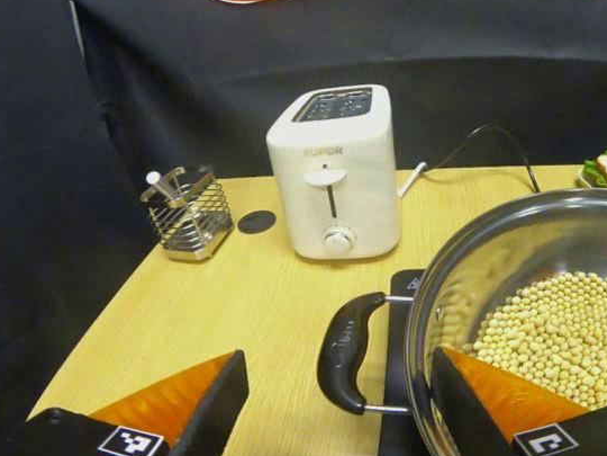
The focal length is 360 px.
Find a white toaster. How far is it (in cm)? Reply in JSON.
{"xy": [331, 136], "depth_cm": 30.6}
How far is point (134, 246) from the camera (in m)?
0.660
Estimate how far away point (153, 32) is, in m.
0.521
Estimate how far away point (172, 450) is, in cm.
6.6
